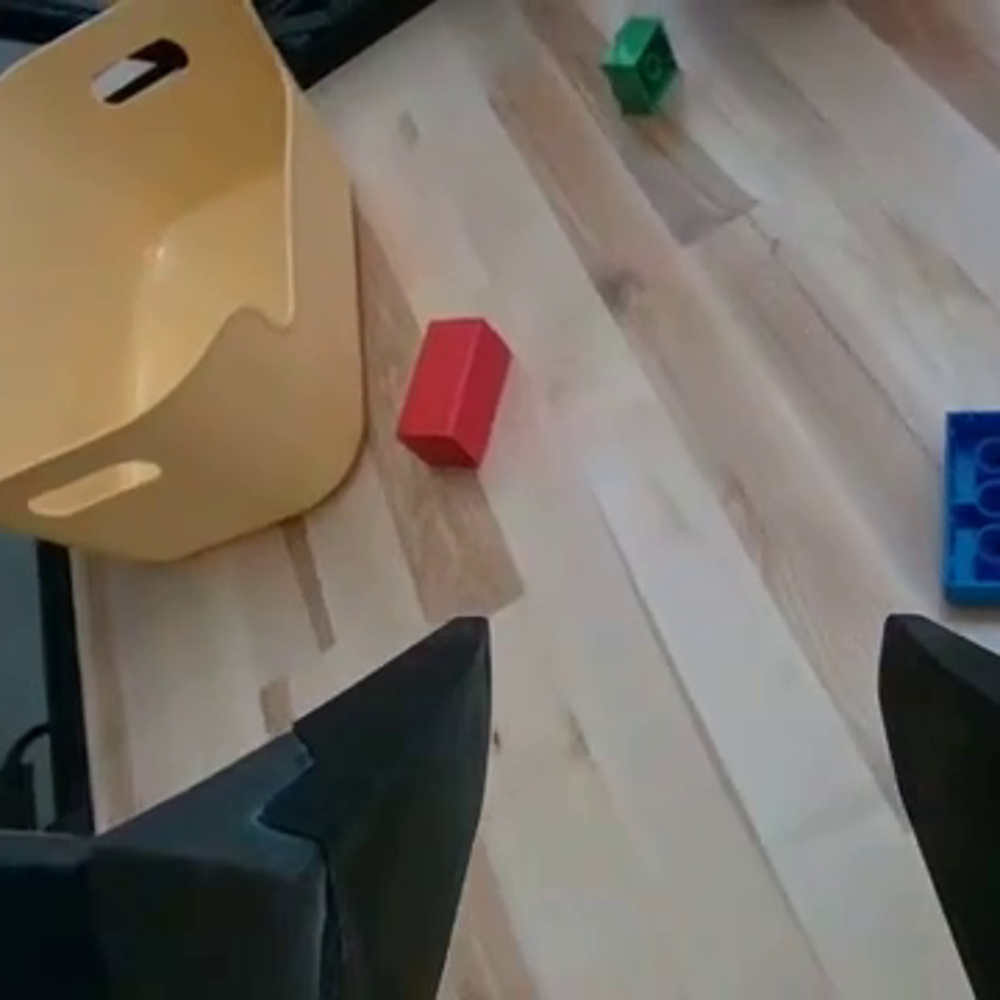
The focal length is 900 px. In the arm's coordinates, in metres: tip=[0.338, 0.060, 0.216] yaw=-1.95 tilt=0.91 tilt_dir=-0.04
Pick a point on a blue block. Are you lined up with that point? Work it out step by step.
Blue block: pixel (993, 504)
Going straight down, the gripper lands at: (900, 854)
Gap right in the image ≈ 0.049 m
Gap up in the image ≈ 0.109 m
Image right, in the arm's axes = (cos(yaw), sin(yaw)) = (cos(-1.95), sin(-1.95)) = (-0.370, -0.929)
Image up, in the arm's axes = (-sin(yaw), cos(yaw)) = (0.929, -0.370)
Move = gap right × image right + gap up × image up = 0.049 × (-0.370, -0.929) + 0.109 × (0.929, -0.370) = (0.083, -0.086) m
Target = tip + move = (0.338, 0.060) + (0.083, -0.086) = (0.421, -0.026) m
Length of the move = √(0.083² + (-0.086)²) = 0.120 m
Lined up (within 0.02 m)? 0.120 ≥ 0.02, so no
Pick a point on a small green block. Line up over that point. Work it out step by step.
Small green block: pixel (643, 59)
Going straight down, the gripper lands at: (900, 854)
Gap right in the image ≈ -0.062 m
Gap up in the image ≈ 0.366 m
Image right, in the arm's axes = (cos(yaw), sin(yaw)) = (cos(-1.95), sin(-1.95)) = (-0.370, -0.929)
Image up, in the arm's axes = (-sin(yaw), cos(yaw)) = (0.929, -0.370)
Move = gap right × image right + gap up × image up = -0.062 × (-0.370, -0.929) + 0.366 × (0.929, -0.370) = (0.363, -0.078) m
Target = tip + move = (0.338, 0.060) + (0.363, -0.078) = (0.701, -0.018) m
Length of the move = √(0.363² + (-0.078)²) = 0.371 m
Lined up before the move (within 0.02 m)? 0.371 ≥ 0.02, so no
